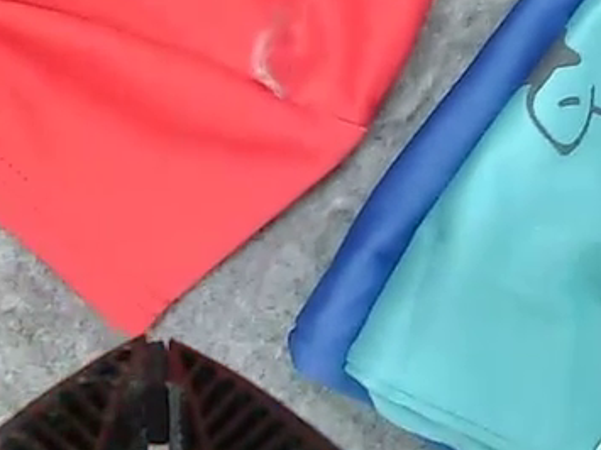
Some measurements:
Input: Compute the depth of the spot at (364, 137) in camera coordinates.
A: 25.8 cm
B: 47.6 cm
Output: A: 25.8 cm
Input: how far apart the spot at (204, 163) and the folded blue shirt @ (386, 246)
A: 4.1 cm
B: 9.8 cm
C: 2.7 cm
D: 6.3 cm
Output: D: 6.3 cm
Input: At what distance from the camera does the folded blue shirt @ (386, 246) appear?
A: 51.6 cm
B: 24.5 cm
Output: B: 24.5 cm
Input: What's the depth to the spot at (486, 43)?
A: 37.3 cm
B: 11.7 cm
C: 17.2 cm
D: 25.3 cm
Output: D: 25.3 cm
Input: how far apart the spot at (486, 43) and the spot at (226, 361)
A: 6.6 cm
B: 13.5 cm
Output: B: 13.5 cm
